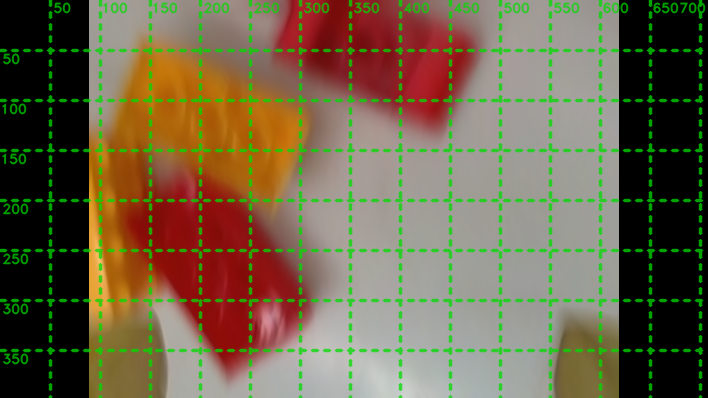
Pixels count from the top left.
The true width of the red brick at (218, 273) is 3.7 centimetres.
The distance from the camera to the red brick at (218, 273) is 20.7 centimetres.
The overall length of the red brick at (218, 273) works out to 6.2 centimetres.
